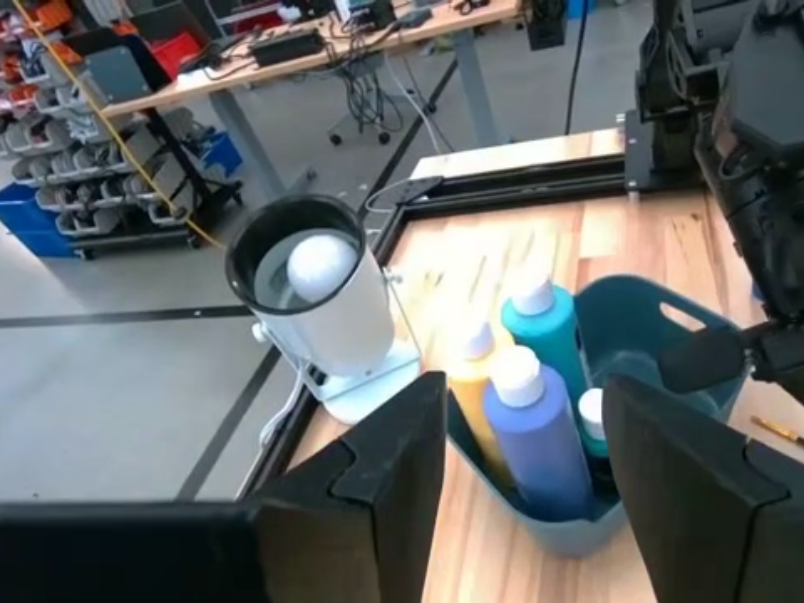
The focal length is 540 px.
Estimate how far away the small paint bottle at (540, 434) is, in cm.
29.8
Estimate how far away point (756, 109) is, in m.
0.226
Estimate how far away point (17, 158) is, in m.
2.721
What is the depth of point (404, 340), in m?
0.582
